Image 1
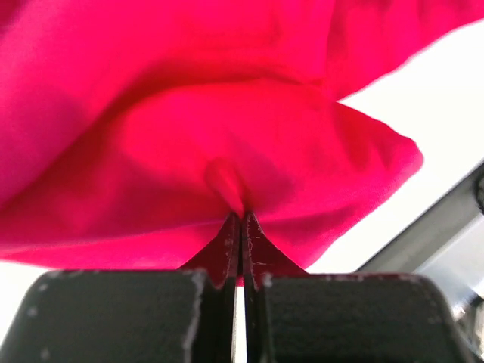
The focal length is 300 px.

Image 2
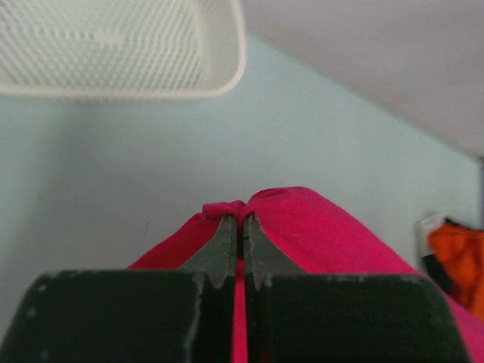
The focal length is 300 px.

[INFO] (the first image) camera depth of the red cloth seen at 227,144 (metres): 0.150
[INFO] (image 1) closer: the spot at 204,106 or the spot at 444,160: spot at 204,106
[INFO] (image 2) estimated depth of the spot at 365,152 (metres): 0.644
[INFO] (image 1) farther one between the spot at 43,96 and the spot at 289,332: spot at 43,96
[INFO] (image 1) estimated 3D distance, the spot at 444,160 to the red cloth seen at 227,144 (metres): 0.281
